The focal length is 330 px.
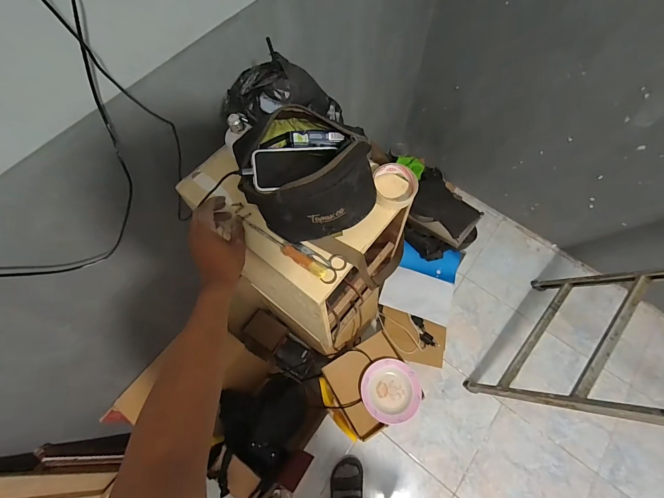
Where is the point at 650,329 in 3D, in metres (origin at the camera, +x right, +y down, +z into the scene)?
(1.375, 0.348, 1.414)

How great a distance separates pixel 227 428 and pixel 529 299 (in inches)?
53.34

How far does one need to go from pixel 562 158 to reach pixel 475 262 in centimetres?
55.6

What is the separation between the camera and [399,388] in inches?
43.38

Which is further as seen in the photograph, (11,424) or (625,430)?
(625,430)

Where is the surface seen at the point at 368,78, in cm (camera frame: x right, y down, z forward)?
(12.2, -57.2, 110.2)

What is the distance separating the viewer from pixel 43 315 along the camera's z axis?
697 mm

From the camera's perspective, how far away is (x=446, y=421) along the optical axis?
129.4 centimetres

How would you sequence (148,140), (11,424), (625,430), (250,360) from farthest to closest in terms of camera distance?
(625,430), (250,360), (11,424), (148,140)

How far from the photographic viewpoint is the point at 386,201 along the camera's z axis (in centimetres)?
57.1

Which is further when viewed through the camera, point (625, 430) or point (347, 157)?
point (625, 430)

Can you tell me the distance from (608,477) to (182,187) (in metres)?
1.704

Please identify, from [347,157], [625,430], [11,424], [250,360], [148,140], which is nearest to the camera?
[347,157]

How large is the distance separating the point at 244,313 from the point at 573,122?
139.0cm

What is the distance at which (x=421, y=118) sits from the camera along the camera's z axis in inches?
60.63

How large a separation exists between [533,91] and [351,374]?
1.184 m

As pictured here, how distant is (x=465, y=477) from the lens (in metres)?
1.220

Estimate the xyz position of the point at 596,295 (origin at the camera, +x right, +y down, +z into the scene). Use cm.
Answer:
(121.9, 21.7, 151.1)

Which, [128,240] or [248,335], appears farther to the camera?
[248,335]

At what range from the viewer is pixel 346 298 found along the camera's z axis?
2.497 ft

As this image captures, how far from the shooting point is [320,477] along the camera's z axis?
1.249 m

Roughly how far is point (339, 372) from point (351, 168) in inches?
33.25

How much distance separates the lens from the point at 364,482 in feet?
3.954
